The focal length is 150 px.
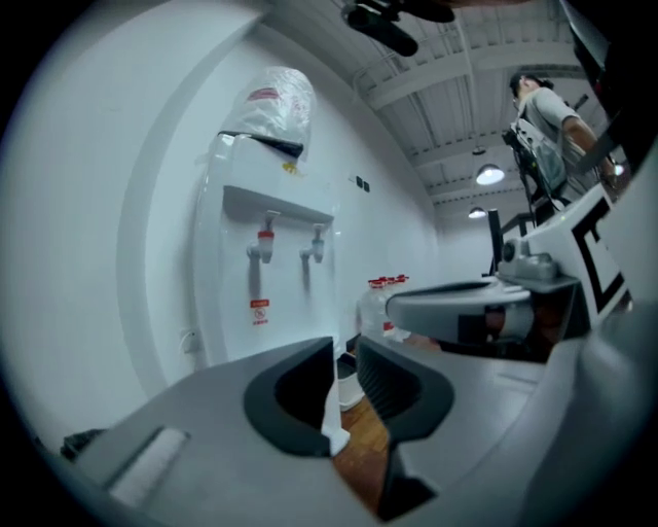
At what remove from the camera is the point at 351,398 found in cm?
48.7

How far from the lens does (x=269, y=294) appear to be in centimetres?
25.3

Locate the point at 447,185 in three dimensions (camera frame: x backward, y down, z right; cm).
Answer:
(-312.1, -188.3, 280.9)

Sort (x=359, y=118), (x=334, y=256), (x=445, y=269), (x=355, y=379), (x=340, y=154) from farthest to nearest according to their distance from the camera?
(x=445, y=269) → (x=359, y=118) → (x=340, y=154) → (x=355, y=379) → (x=334, y=256)

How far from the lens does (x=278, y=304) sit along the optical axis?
0.264 m

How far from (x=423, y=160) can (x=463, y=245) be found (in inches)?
96.68

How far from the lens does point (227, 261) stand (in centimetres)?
20.1

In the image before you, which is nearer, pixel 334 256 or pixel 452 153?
pixel 334 256

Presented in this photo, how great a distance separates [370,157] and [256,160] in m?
1.599

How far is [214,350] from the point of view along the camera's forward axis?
15.2cm

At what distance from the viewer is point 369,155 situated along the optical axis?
1.414 metres

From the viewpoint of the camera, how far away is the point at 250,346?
8.38 inches

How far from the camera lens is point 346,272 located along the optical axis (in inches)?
40.19

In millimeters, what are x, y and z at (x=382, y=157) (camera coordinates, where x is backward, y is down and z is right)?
(-1644, -1268, 587)

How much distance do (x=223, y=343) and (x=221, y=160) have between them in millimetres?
254

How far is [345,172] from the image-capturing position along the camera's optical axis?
1.104 metres

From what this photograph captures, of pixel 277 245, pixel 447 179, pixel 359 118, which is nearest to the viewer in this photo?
pixel 277 245

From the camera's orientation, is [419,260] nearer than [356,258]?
No

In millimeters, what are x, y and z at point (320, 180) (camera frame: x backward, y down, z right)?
(-319, -179, -33)

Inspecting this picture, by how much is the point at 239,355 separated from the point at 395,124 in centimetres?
299.2

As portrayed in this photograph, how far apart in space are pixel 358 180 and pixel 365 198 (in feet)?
0.530

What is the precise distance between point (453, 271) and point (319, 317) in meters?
4.386

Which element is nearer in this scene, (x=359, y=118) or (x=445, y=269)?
(x=359, y=118)
